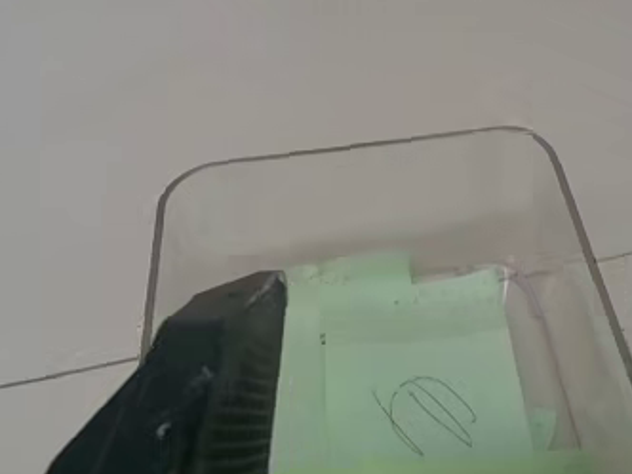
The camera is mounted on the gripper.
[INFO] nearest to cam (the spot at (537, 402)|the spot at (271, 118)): the spot at (537, 402)
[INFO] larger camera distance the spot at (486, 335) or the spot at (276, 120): the spot at (276, 120)
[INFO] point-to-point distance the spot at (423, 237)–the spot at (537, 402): 7.0 cm
